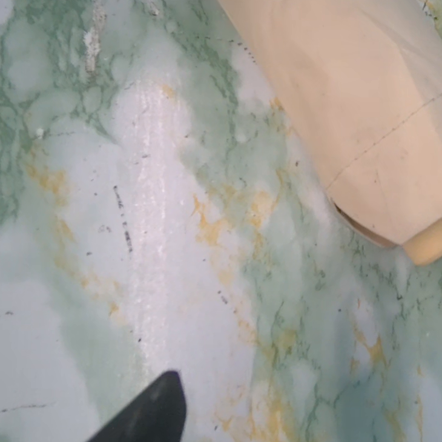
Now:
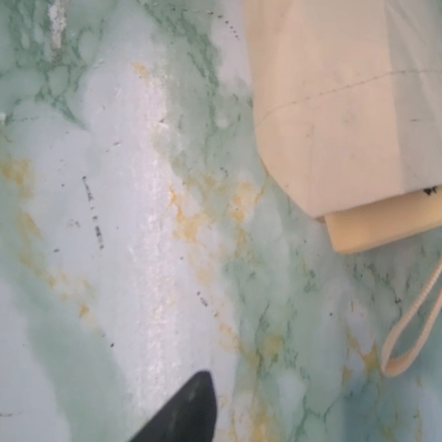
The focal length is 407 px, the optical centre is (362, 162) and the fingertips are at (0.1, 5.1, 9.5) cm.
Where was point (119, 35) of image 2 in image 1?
[148, 59]
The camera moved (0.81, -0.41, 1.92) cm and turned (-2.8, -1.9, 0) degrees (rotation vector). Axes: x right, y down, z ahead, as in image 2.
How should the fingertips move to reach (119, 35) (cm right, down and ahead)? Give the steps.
In image 1: (148, 59)
Lens distortion: small
Corrected for the turn = (148, 59) rotated by (2.8, 1.9, 0) degrees = (162, 39)
Shift in x = 162 - 119 = 43 px
Pixels from centre = 162 - 362 = -200 px
Depth = (focal length × move right - pixels from centre × move ahead) / shift = (407 × 0.81 - (-200) × 1.92) / 43 = (329.67 - (-384)) / 43 = 713.67 / 43 = 16.6 cm
Right of the camera ≈ -10.0 cm
Down from the camera ≈ -4.9 cm
Offset = (right, down, depth) - fingertips = (-10.0, -4.9, 16.6) - (0.1, 5.1, 9.5) = (-10.1, -10.0, 7.1) cm
Between the fingers? no
